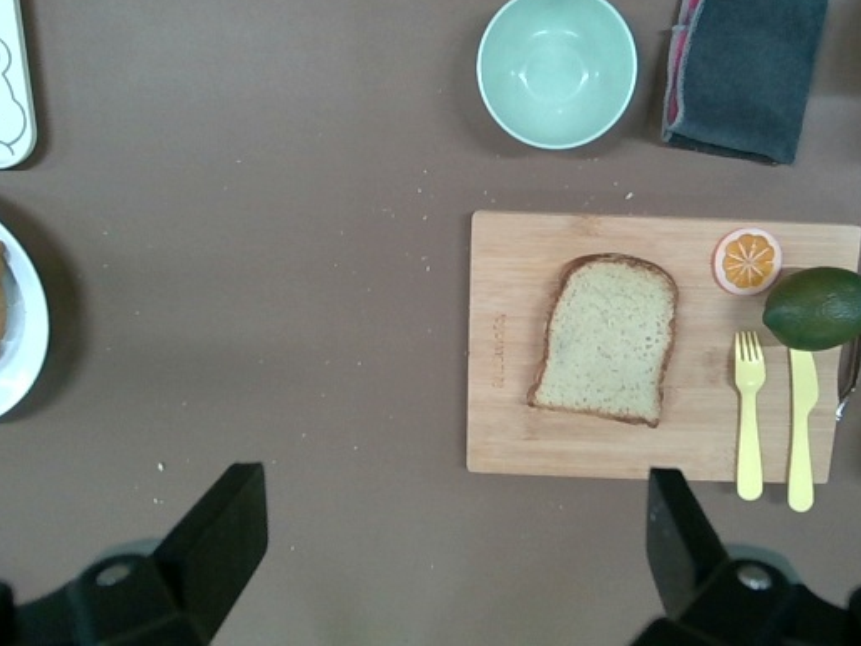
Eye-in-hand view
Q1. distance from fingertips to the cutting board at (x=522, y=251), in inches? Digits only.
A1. 15.5

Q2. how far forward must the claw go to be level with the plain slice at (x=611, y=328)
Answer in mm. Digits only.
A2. 376

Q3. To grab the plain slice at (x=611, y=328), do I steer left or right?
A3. right

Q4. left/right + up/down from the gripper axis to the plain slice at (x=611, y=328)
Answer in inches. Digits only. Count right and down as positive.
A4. (4.0, 2.1)

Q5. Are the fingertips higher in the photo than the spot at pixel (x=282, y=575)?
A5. yes

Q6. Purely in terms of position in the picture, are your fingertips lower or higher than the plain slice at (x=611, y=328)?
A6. lower

